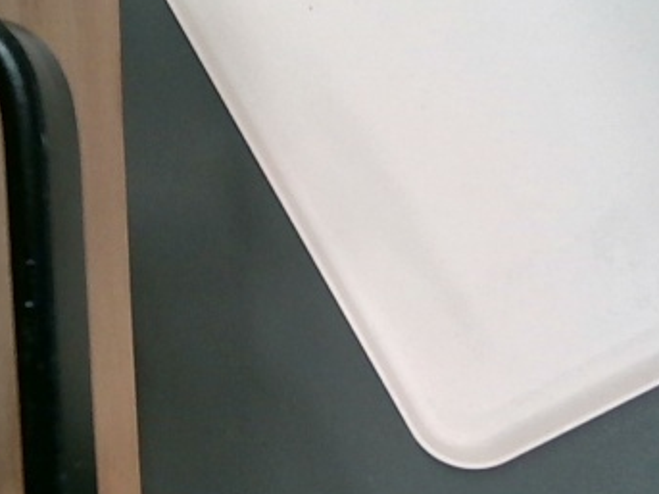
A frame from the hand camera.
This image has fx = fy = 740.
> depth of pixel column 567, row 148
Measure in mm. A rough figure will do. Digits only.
356
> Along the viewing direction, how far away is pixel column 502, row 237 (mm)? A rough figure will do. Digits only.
364
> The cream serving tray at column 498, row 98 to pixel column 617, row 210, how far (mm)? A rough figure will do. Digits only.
79
